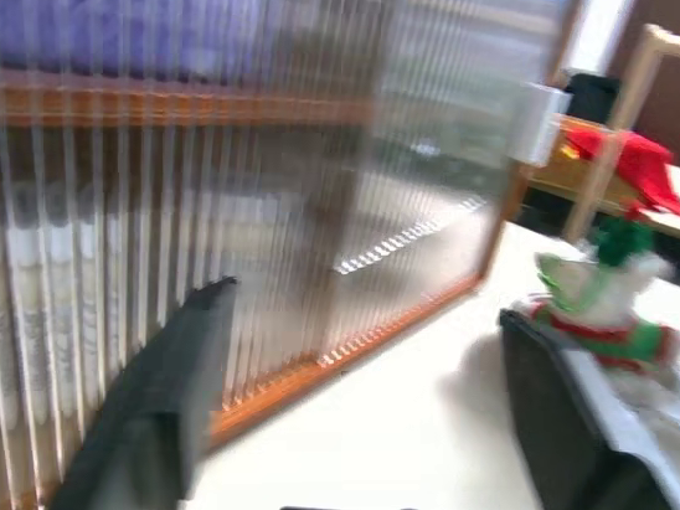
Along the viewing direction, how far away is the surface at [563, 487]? Estimated at 8.5 cm.
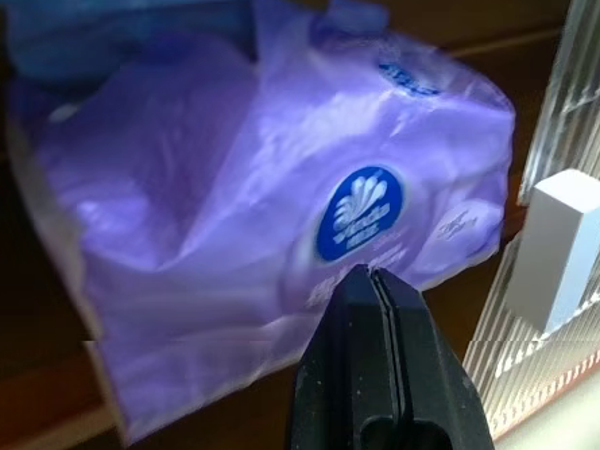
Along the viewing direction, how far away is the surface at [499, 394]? Estimated at 27.1 cm.
